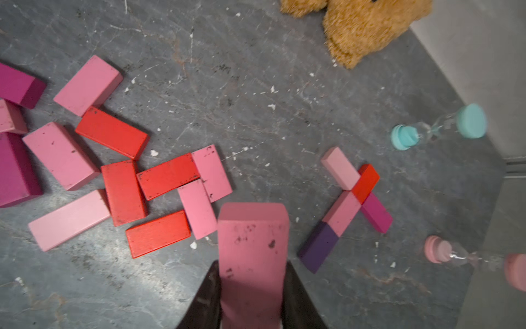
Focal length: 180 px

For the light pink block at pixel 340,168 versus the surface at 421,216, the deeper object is the surface at 421,216.
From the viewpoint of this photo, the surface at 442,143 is 38 cm away.
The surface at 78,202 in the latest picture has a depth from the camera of 18 cm.
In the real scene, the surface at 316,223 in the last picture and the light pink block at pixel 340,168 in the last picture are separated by 9 cm, point to point.
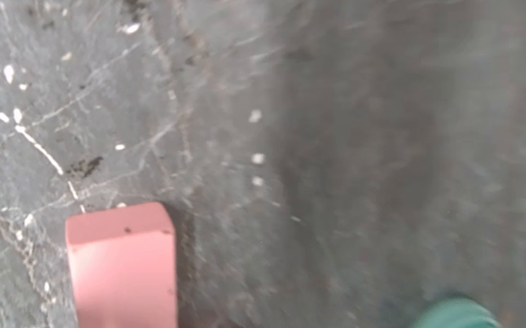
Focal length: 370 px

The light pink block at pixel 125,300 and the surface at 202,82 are 6 cm apart.
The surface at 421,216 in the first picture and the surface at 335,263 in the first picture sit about 20 cm from each other.
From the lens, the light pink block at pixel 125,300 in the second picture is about 10 cm away.
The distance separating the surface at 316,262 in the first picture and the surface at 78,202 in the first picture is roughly 28 cm.
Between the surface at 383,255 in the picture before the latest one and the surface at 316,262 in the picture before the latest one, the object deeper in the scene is the surface at 383,255 in the picture before the latest one.
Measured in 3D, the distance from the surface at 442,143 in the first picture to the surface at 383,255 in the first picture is 26 cm.
